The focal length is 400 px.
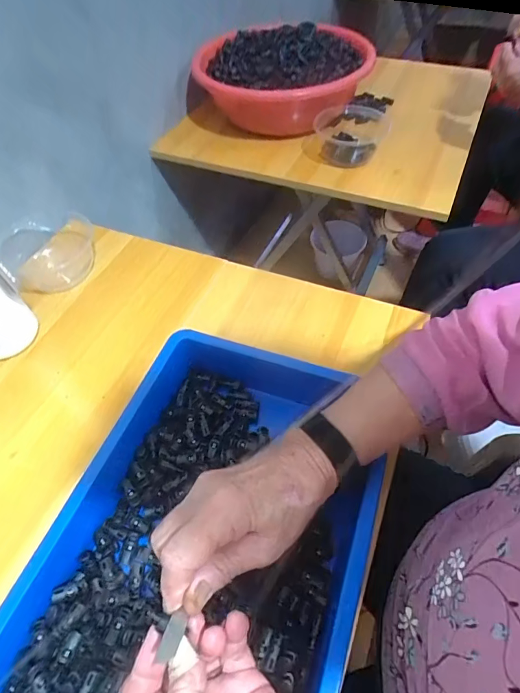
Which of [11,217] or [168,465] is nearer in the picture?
[168,465]

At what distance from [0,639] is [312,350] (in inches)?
16.18

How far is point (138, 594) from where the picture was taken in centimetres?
34.6

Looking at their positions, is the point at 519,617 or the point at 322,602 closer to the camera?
the point at 519,617

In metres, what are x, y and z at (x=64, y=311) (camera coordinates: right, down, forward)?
(-0.292, -0.052, 0.599)

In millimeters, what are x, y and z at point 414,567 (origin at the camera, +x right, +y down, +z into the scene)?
(143, 205, 372)

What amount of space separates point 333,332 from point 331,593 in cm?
29.4

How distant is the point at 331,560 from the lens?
0.36 metres

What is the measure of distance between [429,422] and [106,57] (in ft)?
2.41

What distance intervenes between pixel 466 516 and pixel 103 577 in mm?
323

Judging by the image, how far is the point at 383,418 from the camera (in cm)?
32.7

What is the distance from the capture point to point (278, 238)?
134.2 centimetres

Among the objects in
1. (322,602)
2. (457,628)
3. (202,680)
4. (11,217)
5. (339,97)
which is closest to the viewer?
(202,680)

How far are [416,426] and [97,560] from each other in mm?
303

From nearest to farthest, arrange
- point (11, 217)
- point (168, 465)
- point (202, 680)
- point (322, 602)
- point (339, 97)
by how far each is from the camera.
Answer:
1. point (202, 680)
2. point (322, 602)
3. point (168, 465)
4. point (11, 217)
5. point (339, 97)

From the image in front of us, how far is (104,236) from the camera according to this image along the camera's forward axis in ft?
2.12

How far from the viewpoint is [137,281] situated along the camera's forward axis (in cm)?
62.5

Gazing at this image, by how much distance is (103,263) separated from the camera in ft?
2.04

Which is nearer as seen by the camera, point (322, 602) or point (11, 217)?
point (322, 602)

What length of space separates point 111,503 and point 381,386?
0.29m

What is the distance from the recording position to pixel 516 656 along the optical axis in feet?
0.78

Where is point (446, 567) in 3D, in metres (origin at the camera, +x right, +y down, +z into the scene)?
(0.149, 0.177, 0.322)

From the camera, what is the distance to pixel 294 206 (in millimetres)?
1328
